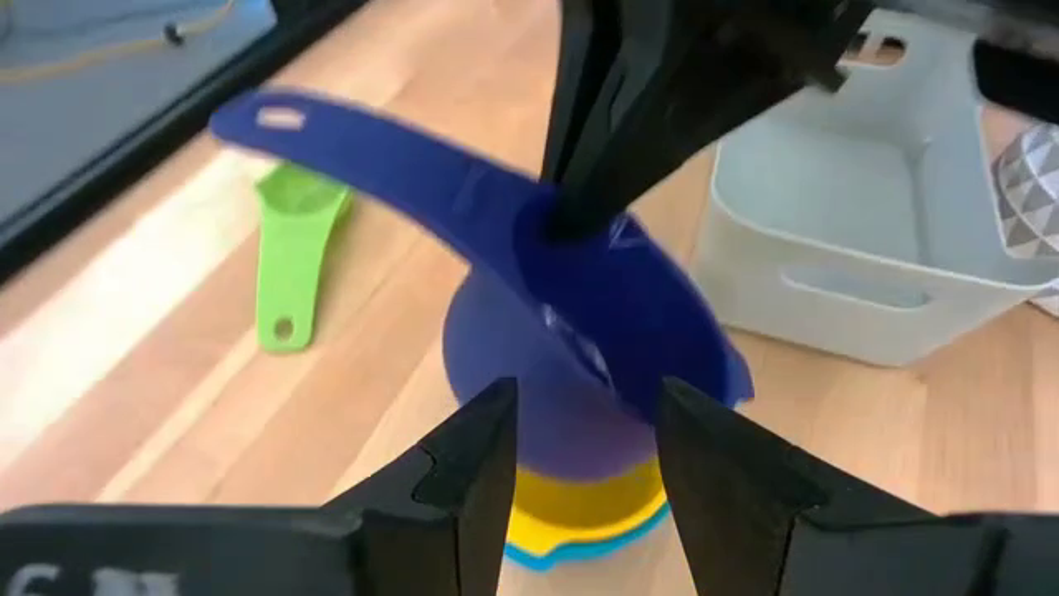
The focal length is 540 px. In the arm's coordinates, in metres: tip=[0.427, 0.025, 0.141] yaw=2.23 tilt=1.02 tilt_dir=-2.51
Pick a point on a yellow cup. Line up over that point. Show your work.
Yellow cup: pixel (573, 497)
Where the gripper would land: (569, 458)
Error right in the picture ~ 0.006 m
Error up in the picture ~ 0.008 m (measured in the arm's xy plane; from this camera angle, the point appears below the landing spot)
Picture right, in the arm's axes = (cos(yaw), sin(yaw)) = (cos(2.23), sin(2.23)) = (-0.612, 0.790)
Picture up, in the arm's axes = (-sin(yaw), cos(yaw)) = (-0.790, -0.612)
Move = error right * picture right + error up * picture up = 0.006 * (-0.612, 0.790) + 0.008 * (-0.790, -0.612) = (-0.010, 0.000) m
New position = tip + move = (0.427, 0.025) + (-0.010, 0.000) = (0.417, 0.025) m
Length of the move = sqrt((-0.010)**2 + 0.000**2) = 0.010 m
Lined up to begin with (within 0.02 m)? 0.010 < 0.02, so yes
